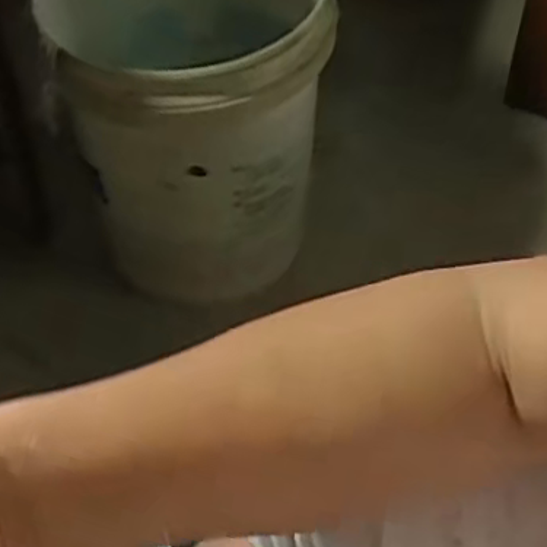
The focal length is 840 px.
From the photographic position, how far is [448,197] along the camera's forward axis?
1128 mm

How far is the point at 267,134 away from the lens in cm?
83.0

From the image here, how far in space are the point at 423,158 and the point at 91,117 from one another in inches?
20.44

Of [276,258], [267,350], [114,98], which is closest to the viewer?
[267,350]

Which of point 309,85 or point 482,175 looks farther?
point 482,175

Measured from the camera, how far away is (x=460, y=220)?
113.0 cm

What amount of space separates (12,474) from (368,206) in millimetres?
910

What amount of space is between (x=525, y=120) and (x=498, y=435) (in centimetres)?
92.6

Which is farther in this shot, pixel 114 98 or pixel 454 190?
pixel 454 190

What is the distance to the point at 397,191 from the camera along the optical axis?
1129 millimetres

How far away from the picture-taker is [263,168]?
864 mm

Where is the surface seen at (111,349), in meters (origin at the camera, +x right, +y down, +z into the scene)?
(-0.212, 0.099, 1.079)

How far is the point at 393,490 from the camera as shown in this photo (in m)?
0.325

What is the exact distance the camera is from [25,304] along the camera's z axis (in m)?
1.059

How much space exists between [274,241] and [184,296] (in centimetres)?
12.0

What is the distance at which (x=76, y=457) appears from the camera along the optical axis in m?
0.270

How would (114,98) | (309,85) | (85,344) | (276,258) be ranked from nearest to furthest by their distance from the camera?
(114,98), (309,85), (276,258), (85,344)

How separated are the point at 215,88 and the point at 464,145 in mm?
521

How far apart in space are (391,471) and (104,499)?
110mm

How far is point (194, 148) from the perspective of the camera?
0.789 metres

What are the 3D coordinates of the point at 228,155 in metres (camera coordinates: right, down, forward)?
(-0.044, -0.111, 0.812)

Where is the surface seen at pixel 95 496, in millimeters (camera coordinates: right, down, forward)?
(-59, 74, 270)
